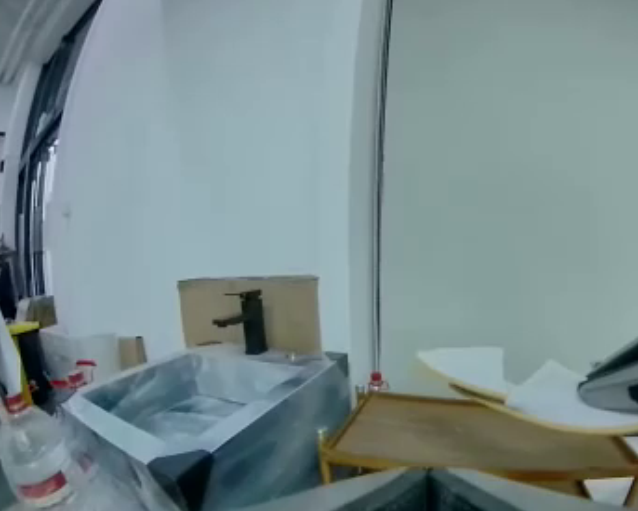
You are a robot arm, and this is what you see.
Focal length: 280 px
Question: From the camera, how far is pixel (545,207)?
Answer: 0.662 m

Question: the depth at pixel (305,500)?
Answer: 0.063 m

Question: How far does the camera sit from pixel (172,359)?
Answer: 0.782 m

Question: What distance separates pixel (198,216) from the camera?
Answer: 1.058 m

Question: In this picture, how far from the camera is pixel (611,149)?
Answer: 0.568 m

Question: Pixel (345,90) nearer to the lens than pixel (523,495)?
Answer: No

